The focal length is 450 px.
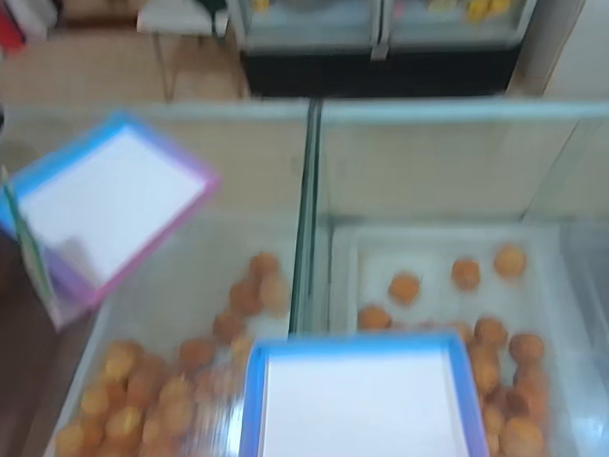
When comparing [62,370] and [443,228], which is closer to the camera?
[62,370]

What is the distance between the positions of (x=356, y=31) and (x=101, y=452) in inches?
71.74

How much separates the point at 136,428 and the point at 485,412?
0.548 metres

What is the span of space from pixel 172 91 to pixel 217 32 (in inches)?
19.20

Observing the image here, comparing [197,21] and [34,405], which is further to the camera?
[197,21]

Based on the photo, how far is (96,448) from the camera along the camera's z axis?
29.13 inches

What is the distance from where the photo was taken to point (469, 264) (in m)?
0.850

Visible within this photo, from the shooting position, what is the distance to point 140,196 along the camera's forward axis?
74.8 centimetres

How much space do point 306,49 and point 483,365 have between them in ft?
5.465

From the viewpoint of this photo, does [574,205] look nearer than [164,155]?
No

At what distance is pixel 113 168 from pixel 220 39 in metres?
1.420

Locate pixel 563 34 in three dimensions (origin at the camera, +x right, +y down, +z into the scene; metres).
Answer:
(1.059, -0.795, 1.715)

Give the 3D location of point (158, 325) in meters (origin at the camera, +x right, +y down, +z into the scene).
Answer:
(-0.280, 0.186, 0.901)

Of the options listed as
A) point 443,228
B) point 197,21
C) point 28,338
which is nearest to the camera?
point 28,338

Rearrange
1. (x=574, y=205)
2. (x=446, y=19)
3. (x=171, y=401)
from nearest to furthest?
(x=171, y=401) < (x=574, y=205) < (x=446, y=19)

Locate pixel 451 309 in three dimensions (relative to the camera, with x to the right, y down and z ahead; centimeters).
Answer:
(29.4, 16.0, 87.1)

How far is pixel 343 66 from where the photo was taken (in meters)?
2.003

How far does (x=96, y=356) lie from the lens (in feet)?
2.716

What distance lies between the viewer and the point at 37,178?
64.7 cm

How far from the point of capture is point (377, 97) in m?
2.105

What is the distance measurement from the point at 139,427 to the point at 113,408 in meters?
0.053

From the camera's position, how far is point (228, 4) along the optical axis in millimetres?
1752

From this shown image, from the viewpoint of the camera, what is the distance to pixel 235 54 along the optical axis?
1.916 meters
